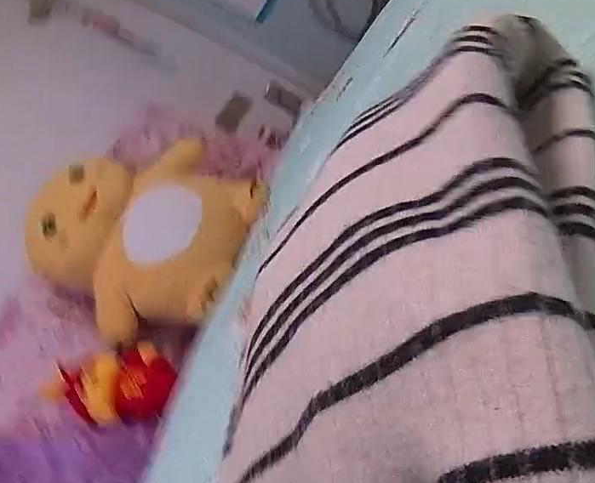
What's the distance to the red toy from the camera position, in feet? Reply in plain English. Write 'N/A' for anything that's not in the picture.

About 4.5 ft from the camera.

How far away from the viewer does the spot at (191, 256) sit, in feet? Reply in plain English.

Estimated at 4.9 ft.

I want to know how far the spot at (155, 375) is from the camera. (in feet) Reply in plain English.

Somewhere near 4.4 ft.

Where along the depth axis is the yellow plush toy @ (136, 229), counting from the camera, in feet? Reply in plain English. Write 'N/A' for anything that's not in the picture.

Depth: 5.0 ft.

